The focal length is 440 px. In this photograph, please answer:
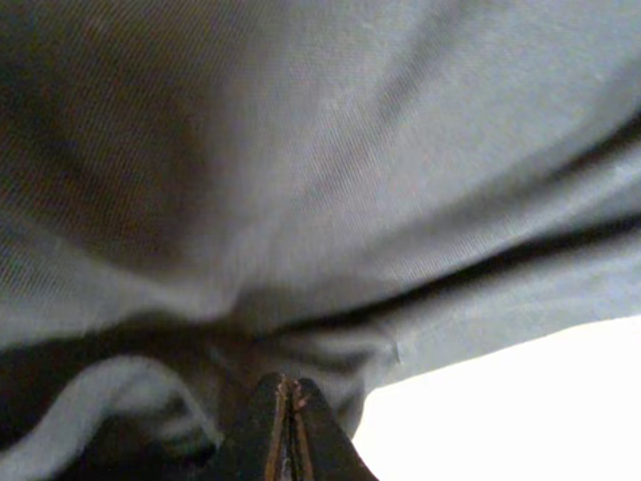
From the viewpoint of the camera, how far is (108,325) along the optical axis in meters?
0.118

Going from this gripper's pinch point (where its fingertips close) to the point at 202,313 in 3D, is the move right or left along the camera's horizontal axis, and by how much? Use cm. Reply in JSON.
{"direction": "left", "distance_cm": 2.8}

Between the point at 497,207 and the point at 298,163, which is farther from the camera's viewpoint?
the point at 497,207

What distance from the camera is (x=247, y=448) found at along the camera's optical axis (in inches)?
2.42

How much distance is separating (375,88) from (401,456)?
7.28 inches

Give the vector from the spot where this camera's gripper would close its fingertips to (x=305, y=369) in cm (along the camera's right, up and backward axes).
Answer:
(0.2, -0.9, -5.0)

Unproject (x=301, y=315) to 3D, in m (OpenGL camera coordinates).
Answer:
(-0.007, -0.025, -0.144)

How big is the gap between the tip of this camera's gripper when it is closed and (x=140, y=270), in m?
0.052

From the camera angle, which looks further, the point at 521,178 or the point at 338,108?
the point at 521,178

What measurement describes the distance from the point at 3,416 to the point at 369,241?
0.119 m

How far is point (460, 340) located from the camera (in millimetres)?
184

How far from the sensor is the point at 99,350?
121 millimetres

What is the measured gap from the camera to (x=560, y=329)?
20.3 centimetres

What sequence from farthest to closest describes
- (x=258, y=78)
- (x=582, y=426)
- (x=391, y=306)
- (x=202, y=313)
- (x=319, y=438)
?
(x=582, y=426), (x=391, y=306), (x=202, y=313), (x=258, y=78), (x=319, y=438)

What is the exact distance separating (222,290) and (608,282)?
156 mm

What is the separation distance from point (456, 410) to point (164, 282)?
16.1cm

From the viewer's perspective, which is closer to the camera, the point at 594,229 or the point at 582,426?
the point at 594,229

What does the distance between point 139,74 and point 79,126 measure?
0.059ft

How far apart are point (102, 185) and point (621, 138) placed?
0.154 m

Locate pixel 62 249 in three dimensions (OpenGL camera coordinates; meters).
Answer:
(-0.063, -0.002, -0.101)

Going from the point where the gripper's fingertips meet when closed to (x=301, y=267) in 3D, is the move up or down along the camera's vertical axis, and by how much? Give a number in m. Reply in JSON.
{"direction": "up", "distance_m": 0.026}

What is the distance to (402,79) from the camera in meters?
0.111

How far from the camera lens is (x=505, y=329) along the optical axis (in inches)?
7.47

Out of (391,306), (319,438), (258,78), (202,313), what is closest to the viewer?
(319,438)

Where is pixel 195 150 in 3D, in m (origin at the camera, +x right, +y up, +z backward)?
(-0.031, 0.022, -0.106)

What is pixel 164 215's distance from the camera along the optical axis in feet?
0.366

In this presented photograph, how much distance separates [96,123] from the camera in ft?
0.312
